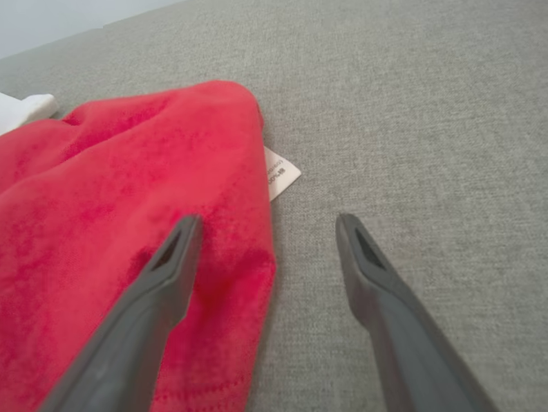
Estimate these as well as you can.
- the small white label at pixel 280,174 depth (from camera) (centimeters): 14.2
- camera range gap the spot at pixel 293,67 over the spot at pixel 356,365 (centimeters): 8.0
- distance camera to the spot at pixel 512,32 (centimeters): 15.3
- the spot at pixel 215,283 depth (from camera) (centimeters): 10.7
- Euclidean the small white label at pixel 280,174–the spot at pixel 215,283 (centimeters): 5.5
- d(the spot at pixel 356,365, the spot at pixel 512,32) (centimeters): 16.6
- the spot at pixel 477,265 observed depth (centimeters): 10.4
